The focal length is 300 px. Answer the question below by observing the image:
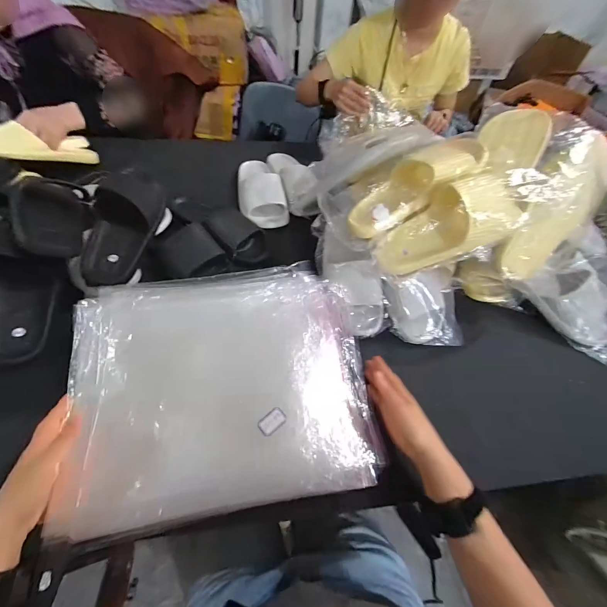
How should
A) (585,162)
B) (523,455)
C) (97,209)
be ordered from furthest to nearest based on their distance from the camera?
(523,455), (97,209), (585,162)

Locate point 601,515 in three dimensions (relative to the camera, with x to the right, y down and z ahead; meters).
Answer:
(0.654, 0.465, 0.656)

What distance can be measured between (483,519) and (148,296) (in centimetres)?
55.0

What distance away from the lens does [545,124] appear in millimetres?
521

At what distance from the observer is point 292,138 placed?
1.319 meters

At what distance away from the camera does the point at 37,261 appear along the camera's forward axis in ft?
1.586

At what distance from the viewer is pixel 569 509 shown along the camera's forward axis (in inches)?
28.10

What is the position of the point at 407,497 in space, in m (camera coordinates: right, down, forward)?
(0.134, 0.250, 0.384)

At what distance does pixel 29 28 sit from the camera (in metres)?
0.818

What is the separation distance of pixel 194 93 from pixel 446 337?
142.3cm

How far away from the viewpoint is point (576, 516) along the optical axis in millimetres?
702

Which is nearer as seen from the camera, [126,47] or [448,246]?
[448,246]

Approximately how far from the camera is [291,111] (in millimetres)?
1259

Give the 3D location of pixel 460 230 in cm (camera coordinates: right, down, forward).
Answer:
(24.0, -11.1, 45.6)

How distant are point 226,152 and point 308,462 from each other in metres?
1.477

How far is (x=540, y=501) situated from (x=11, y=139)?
59.75 inches

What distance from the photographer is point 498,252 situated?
527mm

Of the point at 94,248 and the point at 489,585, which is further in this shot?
the point at 94,248

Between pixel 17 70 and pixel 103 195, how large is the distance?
0.728m

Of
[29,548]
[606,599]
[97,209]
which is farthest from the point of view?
[606,599]

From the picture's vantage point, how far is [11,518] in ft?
1.015

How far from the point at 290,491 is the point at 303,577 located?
227 millimetres
